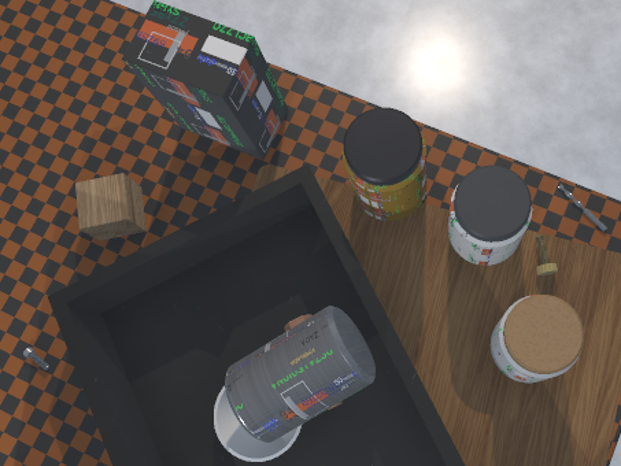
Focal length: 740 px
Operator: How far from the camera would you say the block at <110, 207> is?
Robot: 727 mm.
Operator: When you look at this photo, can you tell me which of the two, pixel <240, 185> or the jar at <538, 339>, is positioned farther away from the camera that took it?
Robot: Pixel <240, 185> is farther.
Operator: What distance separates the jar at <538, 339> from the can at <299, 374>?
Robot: The distance is about 192 mm.
